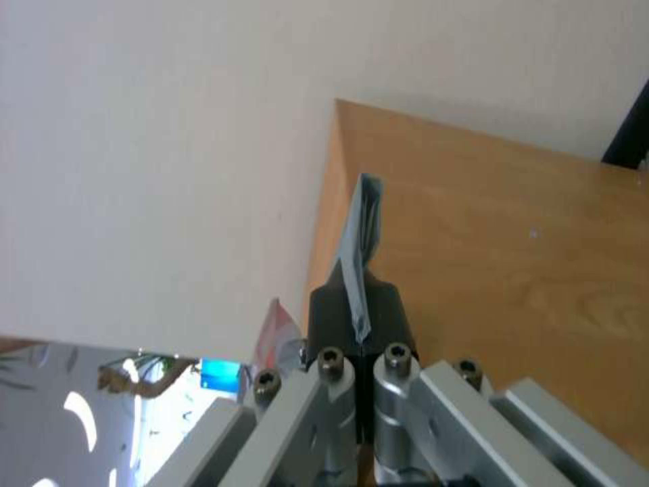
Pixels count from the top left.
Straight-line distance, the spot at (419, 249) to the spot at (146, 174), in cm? About 38.1 centimeters apart.
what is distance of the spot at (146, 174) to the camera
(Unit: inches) That's 17.3 inches.
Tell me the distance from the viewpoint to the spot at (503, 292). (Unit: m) It's about 0.209 meters away.
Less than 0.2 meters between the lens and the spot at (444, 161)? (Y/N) N
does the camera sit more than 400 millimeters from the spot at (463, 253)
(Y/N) N
